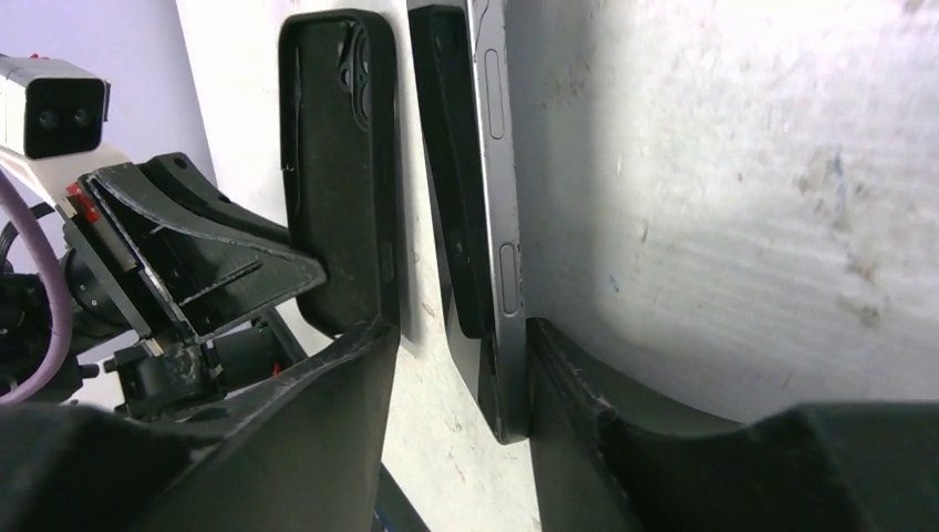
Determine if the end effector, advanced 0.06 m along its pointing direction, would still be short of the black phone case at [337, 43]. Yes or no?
Yes

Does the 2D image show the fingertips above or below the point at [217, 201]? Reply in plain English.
The fingertips appear below the point at [217, 201] in the 2D image.

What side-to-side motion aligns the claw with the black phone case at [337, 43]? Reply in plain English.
About 0.052 m to the left.

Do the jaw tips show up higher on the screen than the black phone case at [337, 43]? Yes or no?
No.

